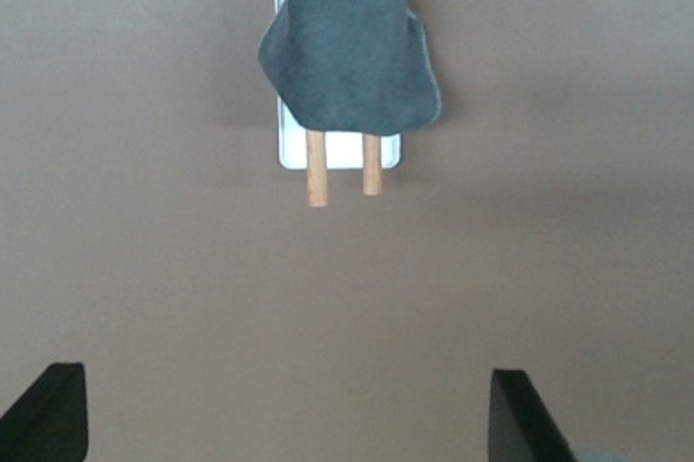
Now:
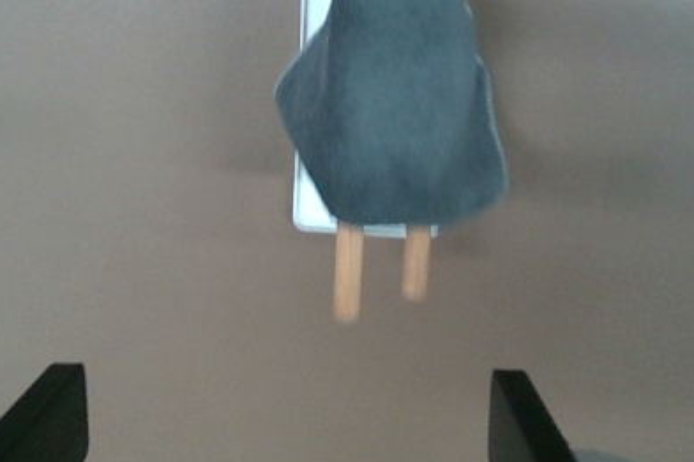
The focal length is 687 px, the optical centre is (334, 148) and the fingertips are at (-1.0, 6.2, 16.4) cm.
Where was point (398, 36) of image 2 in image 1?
out of view
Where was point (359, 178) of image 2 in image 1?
[317, 90]
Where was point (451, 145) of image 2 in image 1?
[386, 68]
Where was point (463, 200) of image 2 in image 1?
[402, 112]
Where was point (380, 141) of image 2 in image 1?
[331, 61]
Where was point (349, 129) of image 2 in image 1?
[307, 52]
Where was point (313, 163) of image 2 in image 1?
[283, 86]
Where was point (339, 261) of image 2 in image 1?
[309, 160]
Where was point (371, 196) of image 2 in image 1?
[327, 104]
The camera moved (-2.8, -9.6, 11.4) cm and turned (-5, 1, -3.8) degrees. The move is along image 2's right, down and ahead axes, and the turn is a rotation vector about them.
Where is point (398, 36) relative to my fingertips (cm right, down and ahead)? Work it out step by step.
Match in image 1: out of view, so can't triangulate
Depth by eye ≈ 33.6 cm
Right of the camera = (x − centre x) × depth / focal length = (398 − 334) × 33.6 / 687 = 3.1 cm
Down from the camera = (y − centre y) × depth / focal length = (36 − 148) × 33.6 / 687 = -5.5 cm
From the fingertips = (right, down, depth) − fingertips = (3.1, -5.5, 33.6) − (-1.0, 6.2, 16.4) = (4.1, -11.7, 17.2) cm
Between the fingers? no
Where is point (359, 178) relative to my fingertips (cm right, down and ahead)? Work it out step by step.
Match in image 1: (317, 90)
Lens distortion: small
With the camera's turn undone = (317, 90) rotated by (5, -1, 3.8) degrees = (311, 28)
Parallax in y = 28 − 178 = -150 px
Pixels from centre = 28 − 148 = -120 px
Depth = (focal length × move down − pixels from centre × move ahead) / parallax = (687 × (-9.6) − (-120) × 11.4) / (-150) = (-6595.2 − (-1368)) / (-150) = -5227.2 / (-150) = 34.8 cm
Right of the camera = (x − centre x) × depth / focal length = (359 − 334) × 34.8 / 687 = 1.3 cm
Down from the camera = (y − centre y) × depth / focal length = (178 − 148) × 34.8 / 687 = 1.5 cm
From the fingertips = (right, down, depth) − fingertips = (1.3, 1.5, 34.8) − (-1.0, 6.2, 16.4) = (2.3, -4.7, 18.4) cm
Between the fingers? no
